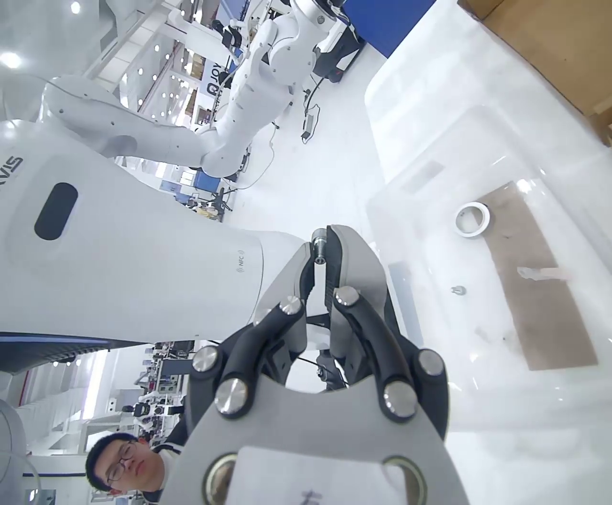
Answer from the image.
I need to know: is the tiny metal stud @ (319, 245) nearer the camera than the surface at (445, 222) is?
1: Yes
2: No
1
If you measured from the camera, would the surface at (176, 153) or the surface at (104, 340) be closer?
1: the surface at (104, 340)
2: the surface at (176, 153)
1
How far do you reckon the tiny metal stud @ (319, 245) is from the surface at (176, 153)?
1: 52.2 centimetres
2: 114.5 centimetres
1
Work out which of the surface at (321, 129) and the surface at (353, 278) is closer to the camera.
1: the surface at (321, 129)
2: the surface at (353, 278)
2
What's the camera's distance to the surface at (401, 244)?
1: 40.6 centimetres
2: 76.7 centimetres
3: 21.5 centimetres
1
